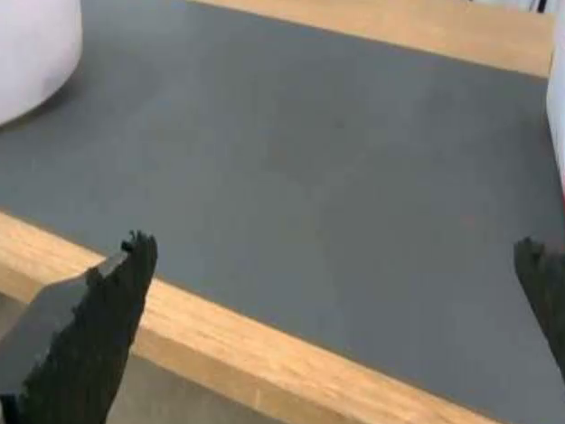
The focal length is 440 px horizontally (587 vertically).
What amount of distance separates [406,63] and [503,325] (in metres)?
0.322

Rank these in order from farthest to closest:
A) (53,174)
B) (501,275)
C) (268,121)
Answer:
(268,121), (53,174), (501,275)

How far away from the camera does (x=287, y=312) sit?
249mm

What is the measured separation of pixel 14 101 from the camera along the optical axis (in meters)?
0.387

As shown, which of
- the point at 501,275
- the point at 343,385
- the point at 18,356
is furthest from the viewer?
the point at 501,275

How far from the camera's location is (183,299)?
25.4 cm

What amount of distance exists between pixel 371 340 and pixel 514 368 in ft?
0.246

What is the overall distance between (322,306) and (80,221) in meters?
0.168

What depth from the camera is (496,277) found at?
0.884ft

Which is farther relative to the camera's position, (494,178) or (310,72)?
(310,72)

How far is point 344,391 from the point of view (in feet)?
0.706

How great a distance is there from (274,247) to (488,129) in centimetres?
24.2

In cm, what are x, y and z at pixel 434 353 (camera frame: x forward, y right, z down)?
(23.0, 8.1, 5.7)

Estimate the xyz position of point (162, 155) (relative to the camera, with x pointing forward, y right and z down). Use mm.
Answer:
(359, -95, -33)

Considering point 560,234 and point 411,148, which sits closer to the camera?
point 560,234

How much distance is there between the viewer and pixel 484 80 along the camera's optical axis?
0.487 metres

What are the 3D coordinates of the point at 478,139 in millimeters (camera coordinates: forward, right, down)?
(393, 175, -48)

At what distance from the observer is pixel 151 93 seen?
438 millimetres

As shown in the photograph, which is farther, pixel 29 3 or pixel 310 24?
pixel 310 24

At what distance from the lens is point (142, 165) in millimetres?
348

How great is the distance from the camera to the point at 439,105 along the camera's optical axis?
1.441 feet

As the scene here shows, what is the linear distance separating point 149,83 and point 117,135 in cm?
8.4

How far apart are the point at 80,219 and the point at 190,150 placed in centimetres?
9.7
